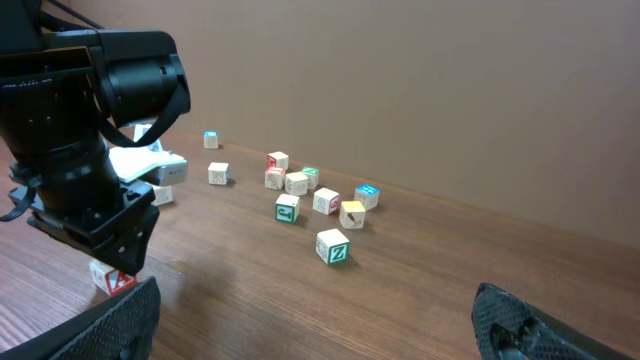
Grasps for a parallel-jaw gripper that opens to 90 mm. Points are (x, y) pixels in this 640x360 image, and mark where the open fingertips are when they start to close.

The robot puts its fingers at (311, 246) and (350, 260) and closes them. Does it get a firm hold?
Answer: Yes

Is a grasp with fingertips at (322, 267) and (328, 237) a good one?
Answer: Yes

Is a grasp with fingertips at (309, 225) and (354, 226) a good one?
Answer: No

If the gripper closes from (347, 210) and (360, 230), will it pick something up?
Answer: Yes

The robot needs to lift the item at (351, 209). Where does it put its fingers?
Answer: [[329, 218], [372, 221]]

